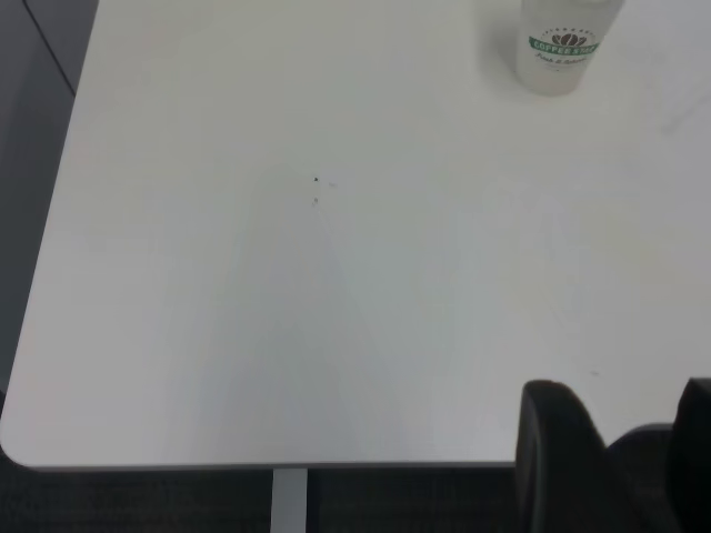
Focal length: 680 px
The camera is 470 millimeters above the table.
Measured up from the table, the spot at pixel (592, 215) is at 0 millimeters.
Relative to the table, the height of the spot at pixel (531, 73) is 17 millimeters.
